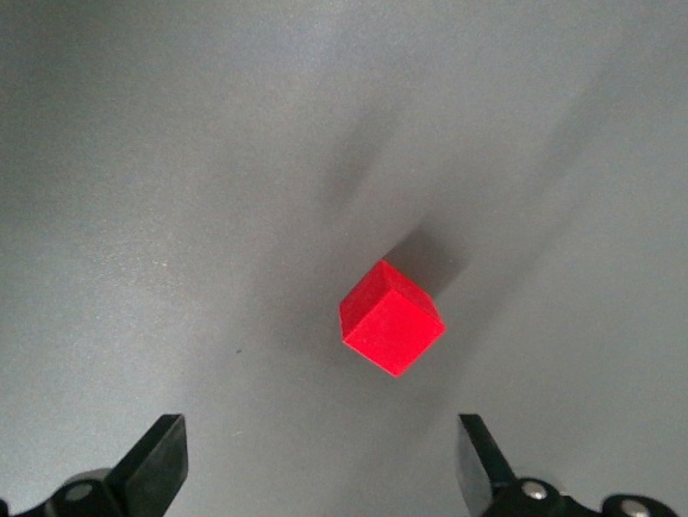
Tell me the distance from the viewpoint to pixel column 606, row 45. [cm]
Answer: approximately 21cm
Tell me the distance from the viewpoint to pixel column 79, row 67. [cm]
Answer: approximately 20cm
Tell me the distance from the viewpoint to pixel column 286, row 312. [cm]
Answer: approximately 25cm
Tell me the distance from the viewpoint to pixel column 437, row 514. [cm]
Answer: approximately 32cm
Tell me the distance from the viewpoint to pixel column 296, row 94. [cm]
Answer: approximately 21cm
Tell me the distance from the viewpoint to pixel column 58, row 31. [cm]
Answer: approximately 20cm
